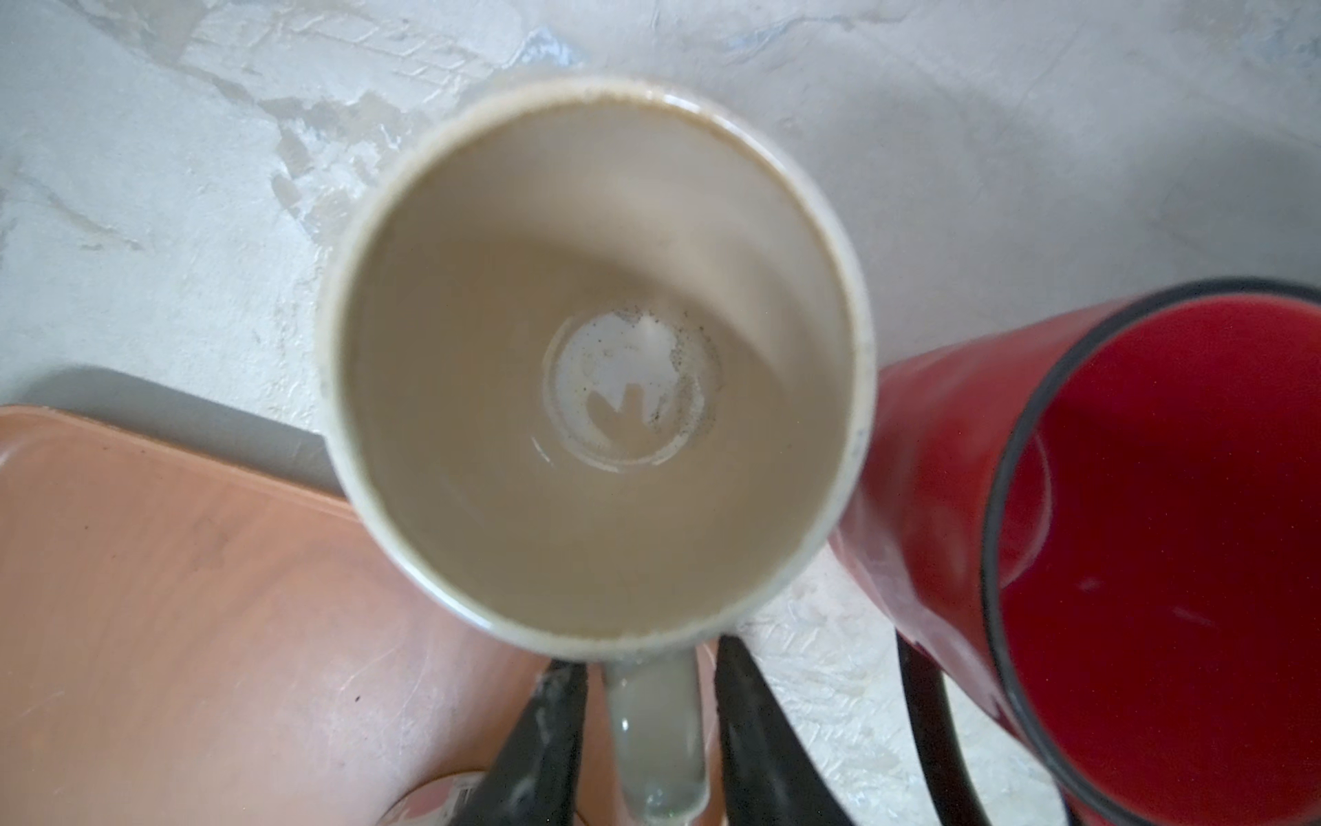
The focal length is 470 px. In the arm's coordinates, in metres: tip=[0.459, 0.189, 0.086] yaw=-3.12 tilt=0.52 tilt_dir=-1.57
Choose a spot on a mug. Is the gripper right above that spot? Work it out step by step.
Mug: pixel (1080, 535)
Going straight down, the gripper lands at: (647, 672)
Offset right in the image ~ 0.133 m
Offset up in the image ~ 0.016 m
Image right, in the arm's axes = (cos(yaw), sin(yaw)) = (cos(-3.12), sin(-3.12)) = (-1.000, -0.022)
Image up, in the arm's axes = (-sin(yaw), cos(yaw)) = (0.022, -1.000)
Move = offset right * image right + offset up * image up = 0.133 * (-1.000, -0.022) + 0.016 * (0.022, -1.000) = (-0.133, -0.019) m
Target = tip + move = (0.459, 0.189) + (-0.133, -0.019) = (0.326, 0.170) m
Length of the move = sqrt((-0.133)**2 + (-0.019)**2) = 0.134 m
Lined up (within 0.02 m)? 0.134 >= 0.02, so no
